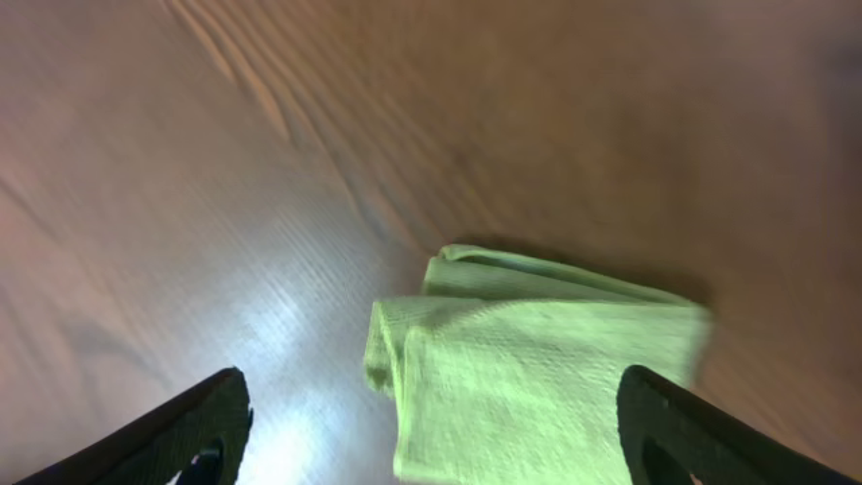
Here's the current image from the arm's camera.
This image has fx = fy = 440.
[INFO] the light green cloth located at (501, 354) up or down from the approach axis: Down.
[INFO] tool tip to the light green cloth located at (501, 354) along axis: 11 centimeters.
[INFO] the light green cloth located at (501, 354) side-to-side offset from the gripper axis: Right by 4 centimeters.
